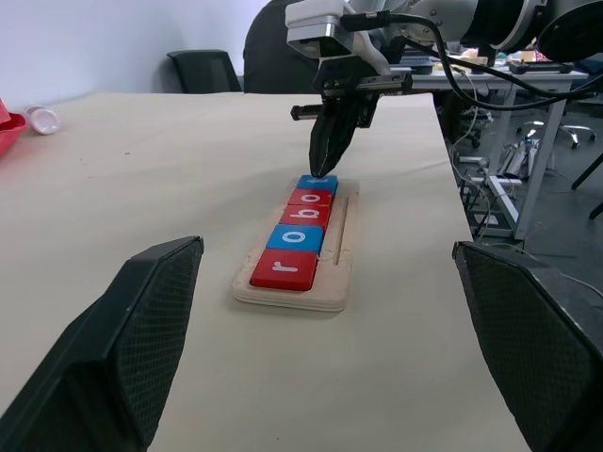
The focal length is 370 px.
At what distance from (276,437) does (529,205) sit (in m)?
1.610

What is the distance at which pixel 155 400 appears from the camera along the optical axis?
71mm

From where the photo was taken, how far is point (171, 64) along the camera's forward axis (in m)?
1.024

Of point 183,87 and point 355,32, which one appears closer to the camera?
point 355,32

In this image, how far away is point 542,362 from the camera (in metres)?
0.065

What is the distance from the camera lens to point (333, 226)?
257 millimetres

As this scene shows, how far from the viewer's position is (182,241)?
9.2 centimetres

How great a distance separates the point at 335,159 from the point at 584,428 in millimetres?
287

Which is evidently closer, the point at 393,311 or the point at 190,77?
the point at 393,311

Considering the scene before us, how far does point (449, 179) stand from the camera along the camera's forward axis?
0.345 m

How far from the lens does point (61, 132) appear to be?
54.0 centimetres

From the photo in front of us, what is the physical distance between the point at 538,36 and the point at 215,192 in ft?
1.009

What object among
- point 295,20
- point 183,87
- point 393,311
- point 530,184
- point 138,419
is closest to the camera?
point 138,419

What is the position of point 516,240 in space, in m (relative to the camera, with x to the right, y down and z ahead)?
(0.894, 0.046, 1.517)

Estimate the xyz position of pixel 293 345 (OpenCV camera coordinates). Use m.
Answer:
(-0.004, 0.055, 0.175)

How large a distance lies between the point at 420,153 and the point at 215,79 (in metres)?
0.786

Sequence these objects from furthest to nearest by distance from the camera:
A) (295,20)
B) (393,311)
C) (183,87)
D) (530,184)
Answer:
(530,184) → (183,87) → (295,20) → (393,311)

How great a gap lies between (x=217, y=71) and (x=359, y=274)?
974mm

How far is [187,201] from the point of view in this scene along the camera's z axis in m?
0.317

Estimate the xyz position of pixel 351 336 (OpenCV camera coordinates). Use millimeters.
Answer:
(24, 52, 178)

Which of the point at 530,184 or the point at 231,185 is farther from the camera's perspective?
the point at 530,184

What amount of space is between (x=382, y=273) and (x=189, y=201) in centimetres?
18.0

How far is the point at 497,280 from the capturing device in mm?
80
